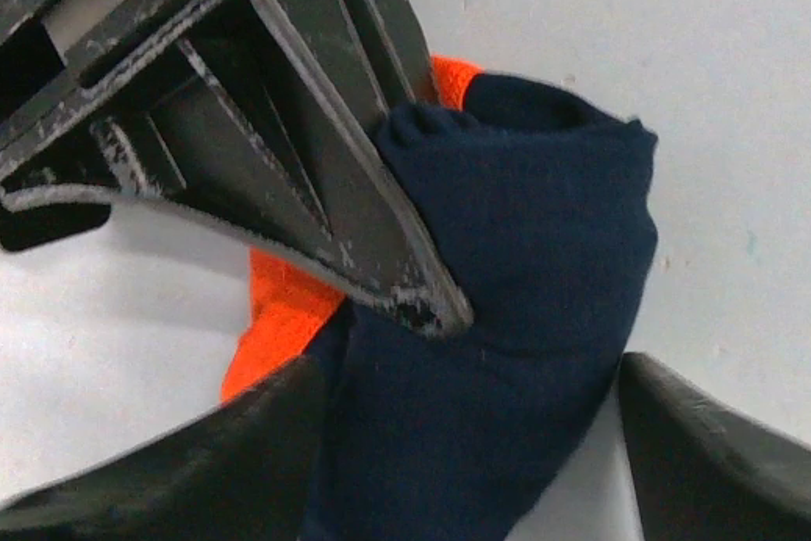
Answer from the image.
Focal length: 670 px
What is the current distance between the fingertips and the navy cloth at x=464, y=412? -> Distance is 1.0 centimetres.
